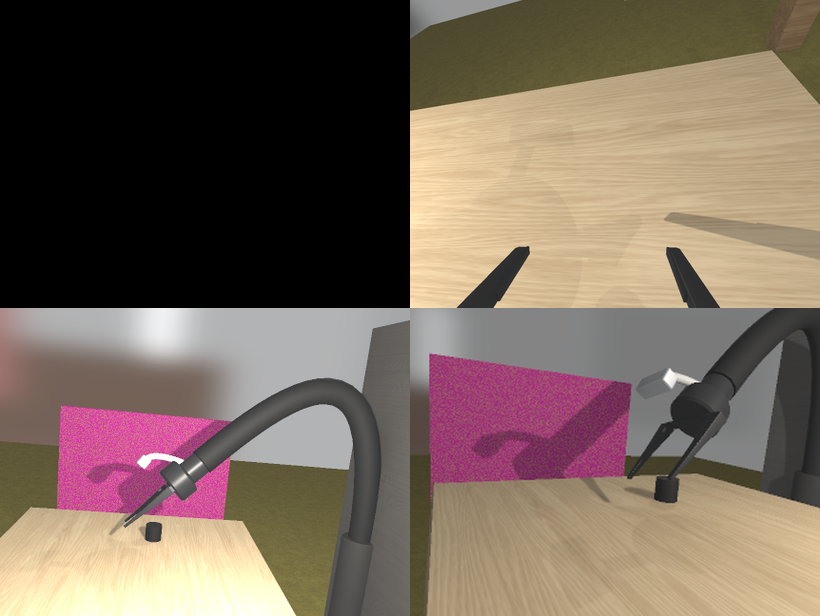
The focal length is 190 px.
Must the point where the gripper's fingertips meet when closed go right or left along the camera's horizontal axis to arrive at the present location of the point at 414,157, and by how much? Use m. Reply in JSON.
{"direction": "left", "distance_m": 0.279}

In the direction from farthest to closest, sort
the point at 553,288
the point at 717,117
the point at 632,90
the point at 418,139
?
the point at 418,139 → the point at 632,90 → the point at 717,117 → the point at 553,288

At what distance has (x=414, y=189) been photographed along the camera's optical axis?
0.237 meters

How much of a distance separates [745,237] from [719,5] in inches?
91.26

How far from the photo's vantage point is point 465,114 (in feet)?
1.051

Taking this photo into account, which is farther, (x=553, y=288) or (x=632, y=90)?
(x=632, y=90)

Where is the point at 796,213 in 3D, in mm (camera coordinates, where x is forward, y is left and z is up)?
(137, -130, -42)

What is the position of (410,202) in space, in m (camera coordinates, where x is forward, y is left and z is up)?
(0.226, 0.240, -0.057)

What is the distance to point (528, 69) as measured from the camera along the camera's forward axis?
1824mm

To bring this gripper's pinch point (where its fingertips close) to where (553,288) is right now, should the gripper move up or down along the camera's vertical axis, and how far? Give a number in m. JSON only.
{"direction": "down", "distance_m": 0.044}

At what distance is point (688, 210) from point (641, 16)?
2377 mm

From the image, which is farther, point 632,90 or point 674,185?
point 632,90

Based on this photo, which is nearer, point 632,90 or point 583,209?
point 583,209

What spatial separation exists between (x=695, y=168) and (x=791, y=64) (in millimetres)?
1445

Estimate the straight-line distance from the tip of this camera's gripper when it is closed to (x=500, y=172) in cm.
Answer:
17.1

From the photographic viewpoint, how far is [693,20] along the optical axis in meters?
1.705

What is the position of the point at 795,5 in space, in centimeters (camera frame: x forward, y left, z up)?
(101.3, -95.2, 78.0)

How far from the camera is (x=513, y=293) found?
0.477 ft

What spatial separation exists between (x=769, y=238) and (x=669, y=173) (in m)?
0.082

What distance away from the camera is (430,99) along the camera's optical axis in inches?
74.72

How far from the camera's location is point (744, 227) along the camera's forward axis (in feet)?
0.455

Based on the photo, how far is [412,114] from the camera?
0.361 m

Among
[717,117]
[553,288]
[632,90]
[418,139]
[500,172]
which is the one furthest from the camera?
[418,139]

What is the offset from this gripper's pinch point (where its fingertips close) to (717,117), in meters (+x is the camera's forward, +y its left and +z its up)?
(0.092, -0.119, 0.094)

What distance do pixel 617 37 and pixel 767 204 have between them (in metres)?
2.047

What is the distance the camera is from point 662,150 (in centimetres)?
19.3

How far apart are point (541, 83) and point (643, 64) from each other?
84.1cm
